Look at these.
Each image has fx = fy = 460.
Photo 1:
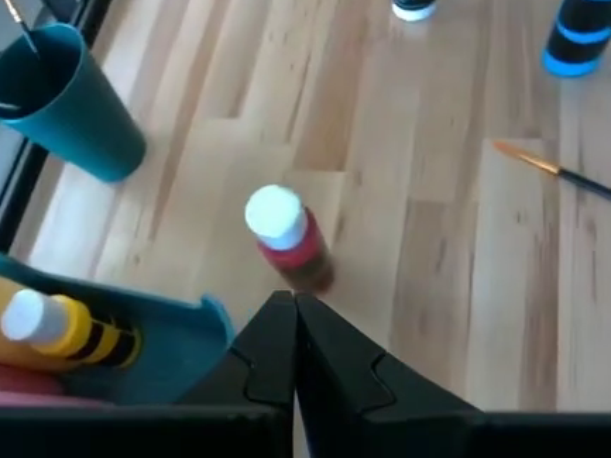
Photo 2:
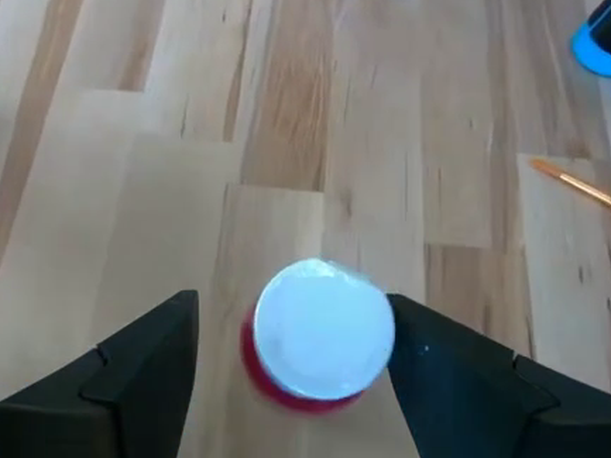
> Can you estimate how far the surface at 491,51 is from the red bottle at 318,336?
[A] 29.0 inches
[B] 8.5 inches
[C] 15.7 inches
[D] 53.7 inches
[B] 8.5 inches
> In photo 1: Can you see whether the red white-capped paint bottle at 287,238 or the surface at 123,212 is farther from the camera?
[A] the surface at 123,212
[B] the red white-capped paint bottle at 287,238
[A] the surface at 123,212
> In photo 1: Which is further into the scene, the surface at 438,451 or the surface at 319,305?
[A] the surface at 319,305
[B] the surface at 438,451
[A] the surface at 319,305
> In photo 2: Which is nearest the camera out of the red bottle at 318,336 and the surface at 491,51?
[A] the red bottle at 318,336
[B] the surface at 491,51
[A] the red bottle at 318,336
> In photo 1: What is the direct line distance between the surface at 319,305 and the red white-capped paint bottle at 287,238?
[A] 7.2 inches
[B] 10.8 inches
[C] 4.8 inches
[C] 4.8 inches
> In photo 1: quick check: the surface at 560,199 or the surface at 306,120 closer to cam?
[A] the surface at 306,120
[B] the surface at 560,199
[B] the surface at 560,199
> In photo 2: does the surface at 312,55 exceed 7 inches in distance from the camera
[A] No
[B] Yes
[B] Yes
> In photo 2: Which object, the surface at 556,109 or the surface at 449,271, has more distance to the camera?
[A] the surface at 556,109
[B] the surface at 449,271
[A] the surface at 556,109
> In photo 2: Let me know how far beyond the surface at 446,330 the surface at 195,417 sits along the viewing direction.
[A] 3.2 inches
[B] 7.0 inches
[A] 3.2 inches
